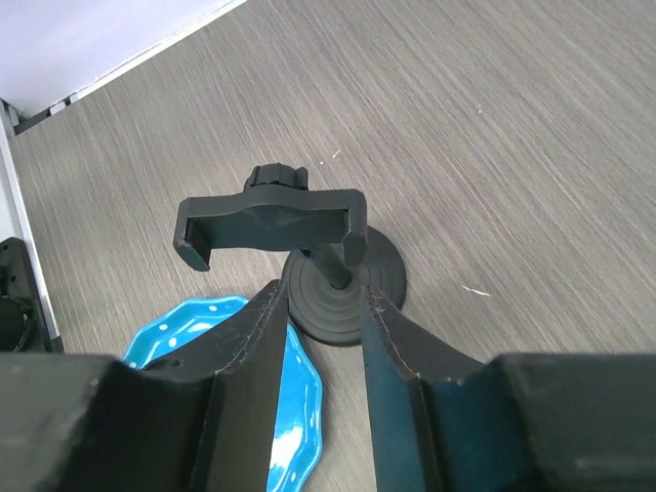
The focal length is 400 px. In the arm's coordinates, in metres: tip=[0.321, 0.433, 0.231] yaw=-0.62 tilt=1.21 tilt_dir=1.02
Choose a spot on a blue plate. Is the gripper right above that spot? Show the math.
Blue plate: at (297, 436)
Going straight down, the gripper lands at: (366, 344)
Gap right in the image ~ -0.056 m
Gap up in the image ~ -0.073 m
Image right, in the arm's axes = (cos(yaw), sin(yaw)) = (cos(-0.62), sin(-0.62)) = (0.814, -0.581)
Image up, in the arm's axes = (-sin(yaw), cos(yaw)) = (0.581, 0.814)
Move = gap right * image right + gap up * image up = -0.056 * (0.814, -0.581) + (-0.073) * (0.581, 0.814) = (-0.088, -0.027) m
Target = tip + move = (0.321, 0.433) + (-0.088, -0.027) = (0.233, 0.406) m
Distance to move = sqrt((-0.088)**2 + (-0.027)**2) = 0.092 m
Lined up (within 0.02 m)? 0.092 >= 0.02, so no
